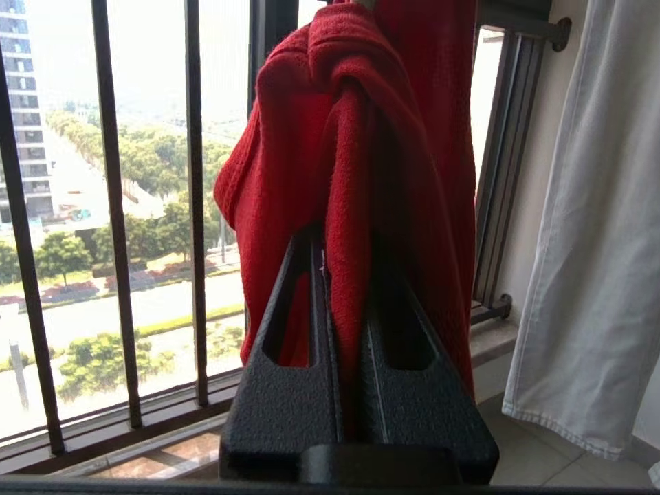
[request] From the camera, how far is pixel (553, 54) in centimetres?
[reply] 113.9 centimetres.
[request] Guess how far pixel (656, 316) is from the lens. (Unit: centimetres)
[reply] 64.2 centimetres.
[request] Of pixel (11, 468) and pixel (410, 254), which sits deeper in the scene?
[reply] Pixel (11, 468).
[request] Next, the distance between pixel (410, 254) and pixel (22, 468). (Unit: centimetres)
[reply] 82.2 centimetres.
